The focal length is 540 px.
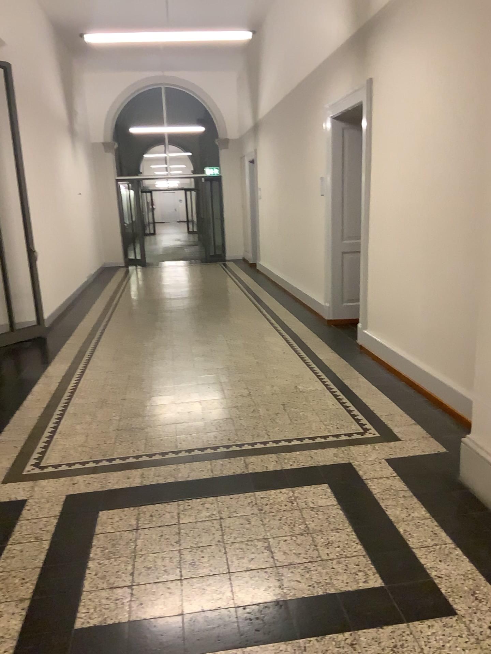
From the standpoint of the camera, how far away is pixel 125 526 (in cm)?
261

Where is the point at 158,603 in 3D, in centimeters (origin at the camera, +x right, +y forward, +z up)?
(-33, 211, -110)

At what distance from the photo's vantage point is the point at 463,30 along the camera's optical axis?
3.26m

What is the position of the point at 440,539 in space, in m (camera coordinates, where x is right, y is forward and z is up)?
(0.87, 2.41, -0.97)

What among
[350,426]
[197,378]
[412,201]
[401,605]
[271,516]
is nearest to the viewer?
[401,605]

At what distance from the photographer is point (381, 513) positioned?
103 inches

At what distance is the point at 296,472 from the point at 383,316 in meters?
2.09

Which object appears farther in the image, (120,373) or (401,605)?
(120,373)

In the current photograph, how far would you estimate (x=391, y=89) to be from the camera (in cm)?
436

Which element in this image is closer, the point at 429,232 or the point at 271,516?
the point at 271,516

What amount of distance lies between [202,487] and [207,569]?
26.6 inches

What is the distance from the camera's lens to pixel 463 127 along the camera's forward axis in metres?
3.32

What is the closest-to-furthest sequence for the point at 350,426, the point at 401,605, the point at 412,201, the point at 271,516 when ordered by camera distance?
1. the point at 401,605
2. the point at 271,516
3. the point at 350,426
4. the point at 412,201

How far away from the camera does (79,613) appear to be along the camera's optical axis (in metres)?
2.07

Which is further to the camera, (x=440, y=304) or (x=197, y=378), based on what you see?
(x=197, y=378)

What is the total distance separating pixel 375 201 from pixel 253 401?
205cm

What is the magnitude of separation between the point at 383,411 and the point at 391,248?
4.73ft

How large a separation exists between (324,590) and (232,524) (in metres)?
0.60

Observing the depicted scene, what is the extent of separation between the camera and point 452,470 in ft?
9.82

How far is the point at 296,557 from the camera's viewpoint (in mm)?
2334

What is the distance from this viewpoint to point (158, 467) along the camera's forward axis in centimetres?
318

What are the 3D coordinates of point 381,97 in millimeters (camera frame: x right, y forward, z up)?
(1147, 4562, 1872)

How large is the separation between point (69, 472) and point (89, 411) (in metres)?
0.92
